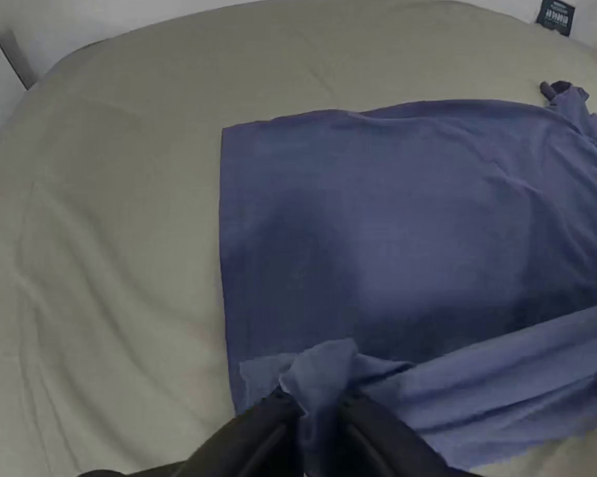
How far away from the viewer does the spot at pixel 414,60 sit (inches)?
14.4 in
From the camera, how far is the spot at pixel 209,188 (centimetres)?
26.2 cm
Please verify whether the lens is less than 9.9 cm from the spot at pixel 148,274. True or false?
false
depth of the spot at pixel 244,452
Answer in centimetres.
6.0 cm
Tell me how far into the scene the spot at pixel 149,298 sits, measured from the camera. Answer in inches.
8.4 in
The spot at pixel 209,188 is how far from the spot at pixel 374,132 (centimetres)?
16.9 cm
